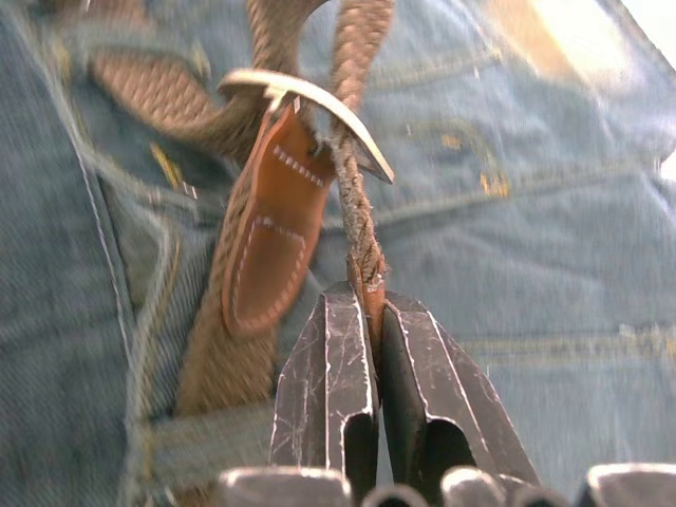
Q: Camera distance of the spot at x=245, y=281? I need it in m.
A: Somewhere near 0.133 metres.
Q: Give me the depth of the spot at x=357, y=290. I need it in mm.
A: Close to 86 millimetres.
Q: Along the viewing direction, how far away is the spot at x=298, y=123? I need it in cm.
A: Close to 11.4 centimetres.
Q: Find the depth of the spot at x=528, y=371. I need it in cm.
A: It's about 18.6 centimetres away.
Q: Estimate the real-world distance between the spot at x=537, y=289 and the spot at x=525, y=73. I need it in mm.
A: ~143 millimetres
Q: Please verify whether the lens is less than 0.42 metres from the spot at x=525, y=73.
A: Yes.
